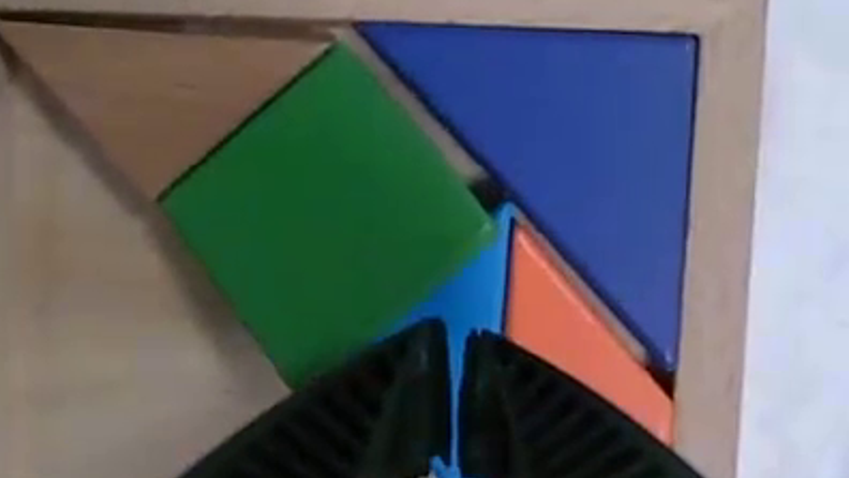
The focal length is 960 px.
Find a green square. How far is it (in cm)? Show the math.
Pixel: (326, 211)
Opposite edges: (227, 300), (425, 133)
Apparent span = √((425 − 227)² + (300 − 133)²) = 259 px
True span ≈ 3.7 cm
Depth = focal length × true span / apparent span = 960 × 3.7 / 259 = 13.7 cm
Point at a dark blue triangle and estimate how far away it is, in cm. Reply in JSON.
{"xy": [577, 136], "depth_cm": 13.7}
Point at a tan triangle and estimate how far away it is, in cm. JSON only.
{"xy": [149, 95], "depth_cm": 13.8}
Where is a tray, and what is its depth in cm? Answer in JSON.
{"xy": [11, 395], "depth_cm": 14.9}
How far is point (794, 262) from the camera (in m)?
0.15
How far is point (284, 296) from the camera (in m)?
0.14
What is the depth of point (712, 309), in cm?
13.9
